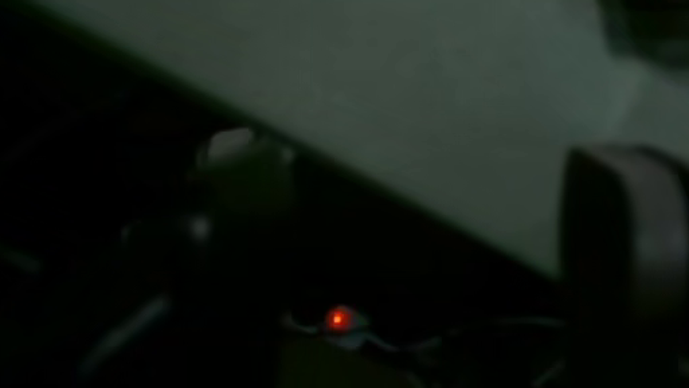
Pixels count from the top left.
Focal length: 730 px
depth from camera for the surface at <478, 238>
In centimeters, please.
21.6 centimeters
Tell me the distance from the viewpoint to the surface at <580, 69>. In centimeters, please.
21.6 centimeters
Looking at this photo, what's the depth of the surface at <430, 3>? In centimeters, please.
21.4 centimeters
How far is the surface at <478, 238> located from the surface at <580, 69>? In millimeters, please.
60 millimeters
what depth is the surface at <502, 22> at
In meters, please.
0.215 meters
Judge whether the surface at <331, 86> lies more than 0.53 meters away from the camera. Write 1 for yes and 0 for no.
0
